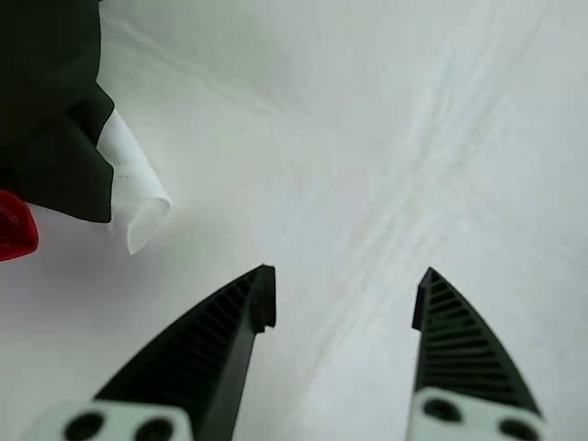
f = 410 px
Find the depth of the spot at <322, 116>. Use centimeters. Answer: 19.9 centimeters
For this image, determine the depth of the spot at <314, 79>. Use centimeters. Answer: 19.5 centimeters
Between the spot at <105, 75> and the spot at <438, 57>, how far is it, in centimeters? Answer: 15.6 centimeters
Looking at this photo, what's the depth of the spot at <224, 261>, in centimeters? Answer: 21.7 centimeters
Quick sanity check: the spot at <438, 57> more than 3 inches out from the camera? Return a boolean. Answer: true
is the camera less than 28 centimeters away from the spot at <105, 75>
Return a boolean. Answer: true
